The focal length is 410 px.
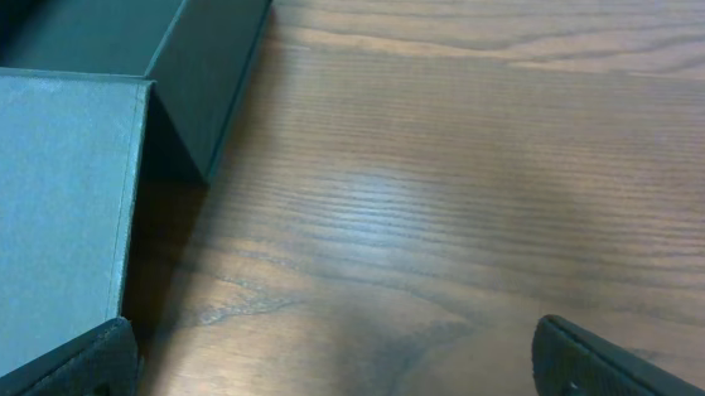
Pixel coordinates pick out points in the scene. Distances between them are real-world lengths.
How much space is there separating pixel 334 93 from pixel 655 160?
0.191 metres

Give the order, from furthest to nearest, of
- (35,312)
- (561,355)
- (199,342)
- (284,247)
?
(284,247), (199,342), (35,312), (561,355)

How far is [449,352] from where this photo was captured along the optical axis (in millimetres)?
183

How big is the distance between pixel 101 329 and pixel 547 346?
0.314 ft

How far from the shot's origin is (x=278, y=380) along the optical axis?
0.573ft

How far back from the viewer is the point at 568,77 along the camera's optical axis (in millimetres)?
278

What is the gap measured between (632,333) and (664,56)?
0.678 feet

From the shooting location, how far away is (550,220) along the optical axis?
220 mm

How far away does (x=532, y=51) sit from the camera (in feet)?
0.958

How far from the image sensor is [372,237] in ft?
0.697

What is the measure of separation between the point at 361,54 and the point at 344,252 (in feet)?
0.498

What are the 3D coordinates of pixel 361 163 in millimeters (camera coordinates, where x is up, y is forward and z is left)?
(20, 237, -5)

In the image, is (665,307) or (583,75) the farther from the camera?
(583,75)

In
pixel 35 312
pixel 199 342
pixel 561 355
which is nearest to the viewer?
pixel 561 355

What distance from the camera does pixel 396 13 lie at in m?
0.313

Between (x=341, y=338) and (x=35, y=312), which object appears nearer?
(x=35, y=312)

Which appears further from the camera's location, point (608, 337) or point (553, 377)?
point (608, 337)

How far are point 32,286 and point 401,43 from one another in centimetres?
25.8

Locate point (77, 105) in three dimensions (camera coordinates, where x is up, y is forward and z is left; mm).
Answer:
(37, 155, 109)

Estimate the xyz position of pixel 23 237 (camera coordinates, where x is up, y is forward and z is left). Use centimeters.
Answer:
(-1.5, 14.7, 12.6)

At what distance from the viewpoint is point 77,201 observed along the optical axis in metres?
0.150

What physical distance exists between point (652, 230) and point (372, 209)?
14.4 centimetres

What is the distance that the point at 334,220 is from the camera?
8.56 inches
